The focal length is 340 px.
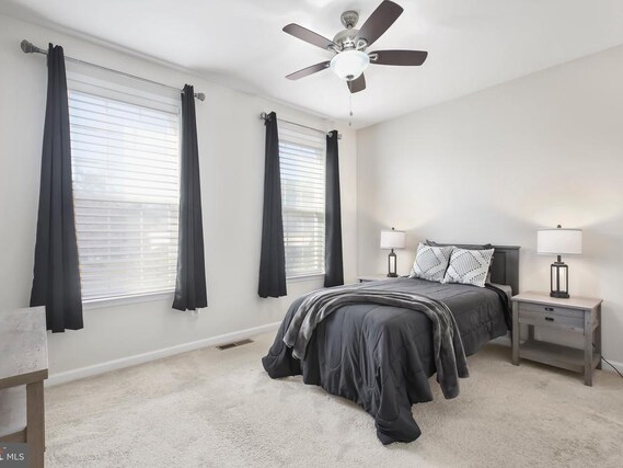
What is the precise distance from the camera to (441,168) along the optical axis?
4100mm

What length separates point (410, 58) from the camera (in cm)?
241

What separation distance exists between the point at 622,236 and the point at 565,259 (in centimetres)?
45

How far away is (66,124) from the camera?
249 cm

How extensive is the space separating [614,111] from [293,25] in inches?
111

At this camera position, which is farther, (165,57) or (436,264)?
(436,264)

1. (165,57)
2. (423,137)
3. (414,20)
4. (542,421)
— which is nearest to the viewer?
(542,421)

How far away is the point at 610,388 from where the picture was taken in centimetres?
256

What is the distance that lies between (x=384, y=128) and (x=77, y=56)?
3564 mm

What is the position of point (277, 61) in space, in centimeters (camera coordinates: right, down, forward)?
(-31, -158, 308)

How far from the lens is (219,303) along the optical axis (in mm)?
3525

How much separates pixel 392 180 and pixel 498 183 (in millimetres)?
1361

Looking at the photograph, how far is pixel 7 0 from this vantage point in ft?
7.28

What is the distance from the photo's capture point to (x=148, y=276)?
306cm

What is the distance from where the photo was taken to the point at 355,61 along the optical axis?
2325 mm

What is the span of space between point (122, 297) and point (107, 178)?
103cm

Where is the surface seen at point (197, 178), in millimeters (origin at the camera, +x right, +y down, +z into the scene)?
(-1104, -540, 3219)

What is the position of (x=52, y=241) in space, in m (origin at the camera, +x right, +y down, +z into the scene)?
(-1.91, 0.06, 2.42)

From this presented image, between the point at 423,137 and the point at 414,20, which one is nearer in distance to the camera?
the point at 414,20

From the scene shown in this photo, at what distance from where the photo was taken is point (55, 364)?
2.54 m

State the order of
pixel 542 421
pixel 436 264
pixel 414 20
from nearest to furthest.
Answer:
pixel 542 421
pixel 414 20
pixel 436 264

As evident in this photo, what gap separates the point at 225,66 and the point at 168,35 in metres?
0.59

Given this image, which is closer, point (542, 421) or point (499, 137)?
point (542, 421)
